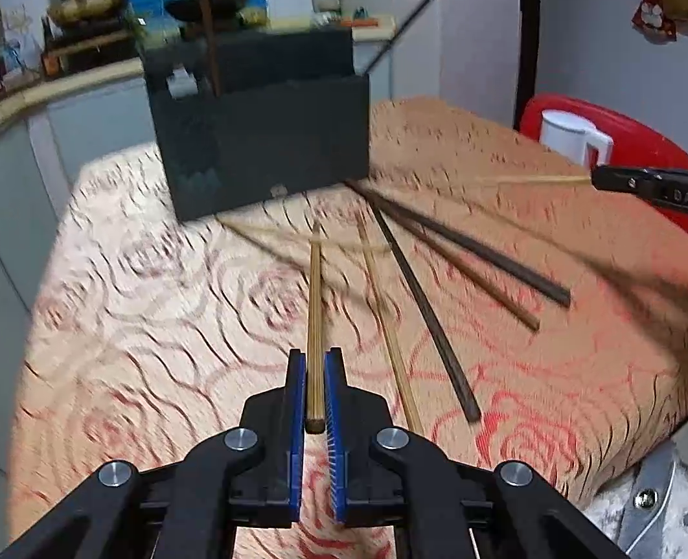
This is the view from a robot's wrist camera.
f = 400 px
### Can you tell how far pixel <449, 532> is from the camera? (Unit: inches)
Around 2.0 inches.

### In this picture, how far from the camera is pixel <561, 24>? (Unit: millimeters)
Around 1708 millimeters.

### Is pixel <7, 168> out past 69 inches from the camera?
Nope.

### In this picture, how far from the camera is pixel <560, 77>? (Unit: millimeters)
Around 1908 millimeters.

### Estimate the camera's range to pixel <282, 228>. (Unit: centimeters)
Around 35.0 centimeters.

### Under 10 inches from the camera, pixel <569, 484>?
Yep.

